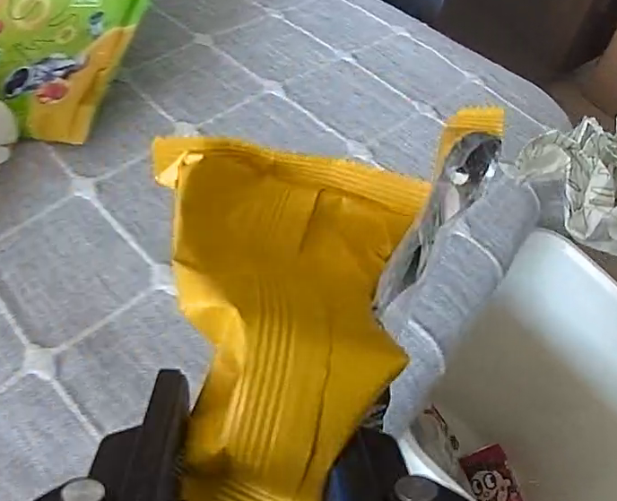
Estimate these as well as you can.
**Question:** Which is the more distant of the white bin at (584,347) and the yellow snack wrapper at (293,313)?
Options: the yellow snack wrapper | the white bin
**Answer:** the white bin

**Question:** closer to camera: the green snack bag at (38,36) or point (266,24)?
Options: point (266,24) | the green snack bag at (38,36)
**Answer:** the green snack bag at (38,36)

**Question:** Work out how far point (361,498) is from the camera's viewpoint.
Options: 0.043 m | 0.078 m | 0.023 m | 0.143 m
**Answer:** 0.078 m

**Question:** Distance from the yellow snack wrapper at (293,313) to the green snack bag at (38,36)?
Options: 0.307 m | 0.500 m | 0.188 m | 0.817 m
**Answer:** 0.307 m

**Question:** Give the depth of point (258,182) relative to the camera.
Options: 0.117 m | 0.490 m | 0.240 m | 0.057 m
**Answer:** 0.117 m

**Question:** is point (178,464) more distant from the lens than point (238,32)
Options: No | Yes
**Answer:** No

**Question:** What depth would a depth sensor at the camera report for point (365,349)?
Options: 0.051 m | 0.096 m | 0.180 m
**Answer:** 0.096 m

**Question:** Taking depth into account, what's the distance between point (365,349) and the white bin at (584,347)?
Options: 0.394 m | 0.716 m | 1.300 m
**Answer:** 0.394 m

